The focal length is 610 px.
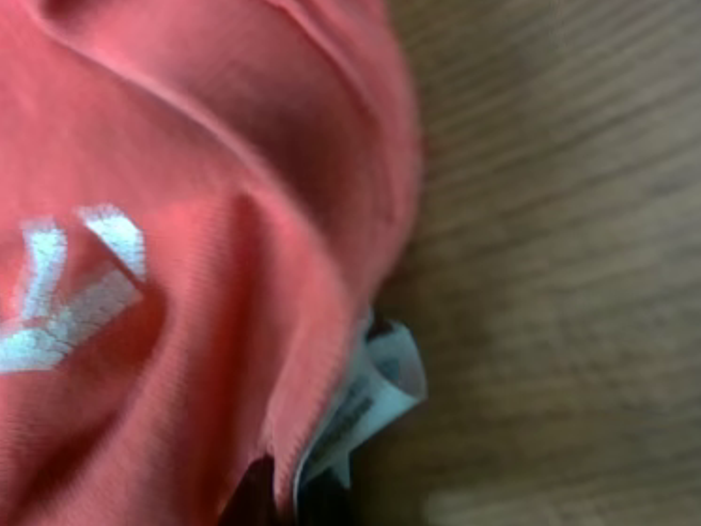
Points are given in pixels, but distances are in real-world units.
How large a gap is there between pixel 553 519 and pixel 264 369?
4.6 centimetres

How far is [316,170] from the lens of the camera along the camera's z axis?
0.281ft

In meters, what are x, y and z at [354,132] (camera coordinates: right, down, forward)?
(0.000, -0.018, 0.086)

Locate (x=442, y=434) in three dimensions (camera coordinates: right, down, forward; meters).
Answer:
(0.013, 0.025, 0.090)

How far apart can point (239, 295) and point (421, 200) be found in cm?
3.1

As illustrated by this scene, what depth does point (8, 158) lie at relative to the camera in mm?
101

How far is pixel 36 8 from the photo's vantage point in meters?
0.10

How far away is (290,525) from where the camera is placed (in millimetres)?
77

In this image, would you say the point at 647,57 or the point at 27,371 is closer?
the point at 647,57

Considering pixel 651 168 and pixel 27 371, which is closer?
pixel 651 168

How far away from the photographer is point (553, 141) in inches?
3.16

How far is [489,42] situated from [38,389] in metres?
0.09

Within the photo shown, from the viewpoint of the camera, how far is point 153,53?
0.09 metres

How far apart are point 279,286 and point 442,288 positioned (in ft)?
0.08

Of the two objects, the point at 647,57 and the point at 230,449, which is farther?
the point at 230,449

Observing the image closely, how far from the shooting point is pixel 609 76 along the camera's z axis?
0.253 ft

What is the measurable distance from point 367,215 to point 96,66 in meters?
0.05

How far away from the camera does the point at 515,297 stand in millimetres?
84

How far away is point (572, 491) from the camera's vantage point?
86 millimetres

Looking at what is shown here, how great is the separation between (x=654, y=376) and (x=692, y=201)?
0.073ft

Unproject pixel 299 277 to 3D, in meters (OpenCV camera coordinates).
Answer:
(-0.008, 0.002, 0.090)
